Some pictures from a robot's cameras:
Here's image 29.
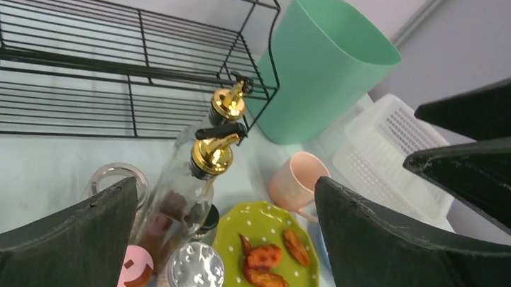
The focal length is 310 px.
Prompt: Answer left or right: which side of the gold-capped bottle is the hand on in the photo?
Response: right

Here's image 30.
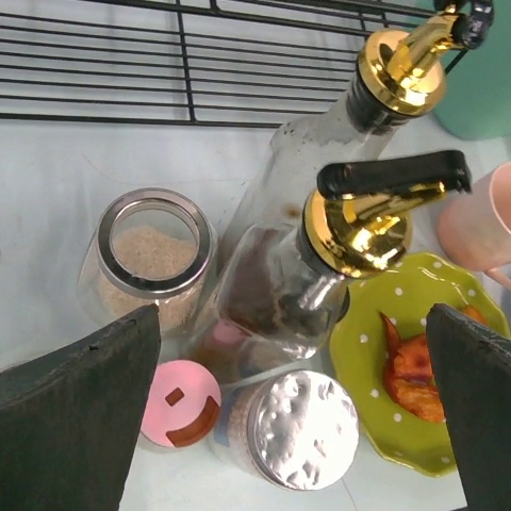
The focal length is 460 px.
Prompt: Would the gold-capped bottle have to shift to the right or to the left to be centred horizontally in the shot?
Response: left

